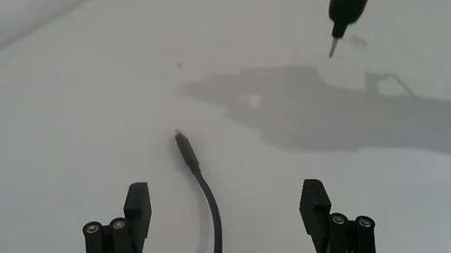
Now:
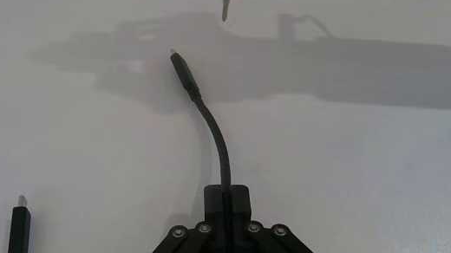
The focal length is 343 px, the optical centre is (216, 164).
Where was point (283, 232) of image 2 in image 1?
out of view
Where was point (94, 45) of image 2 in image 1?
[107, 128]
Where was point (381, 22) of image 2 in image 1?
[352, 94]
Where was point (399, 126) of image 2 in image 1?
[371, 190]
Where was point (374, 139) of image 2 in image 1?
[349, 202]
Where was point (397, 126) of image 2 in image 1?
[369, 189]
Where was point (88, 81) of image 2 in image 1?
[104, 162]
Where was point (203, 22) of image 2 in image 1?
[200, 102]
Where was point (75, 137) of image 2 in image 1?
[95, 214]
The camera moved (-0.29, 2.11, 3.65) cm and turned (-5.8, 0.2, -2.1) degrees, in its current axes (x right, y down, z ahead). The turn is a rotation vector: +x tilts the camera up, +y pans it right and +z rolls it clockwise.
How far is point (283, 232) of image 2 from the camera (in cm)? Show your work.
In image 1: out of view, so can't triangulate
Estimated depth ~ 14.3 cm
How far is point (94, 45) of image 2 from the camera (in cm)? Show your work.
In image 1: (107, 128)
Lens distortion: small
Corrected for the turn = (107, 128) rotated by (5.8, -0.2, 2.1) degrees = (106, 88)
Parallax in y = 88 - 45 = 43 px
Pixels from centre = 88 - 164 = -76 px
Depth = (focal length * move down - pixels from centre * move ahead) / parallax = (343 * 2.11 - (-76) * 3.65) / 43 = (723.73 - (-277.4)) / 43 = 1001.13 / 43 = 23.3 cm
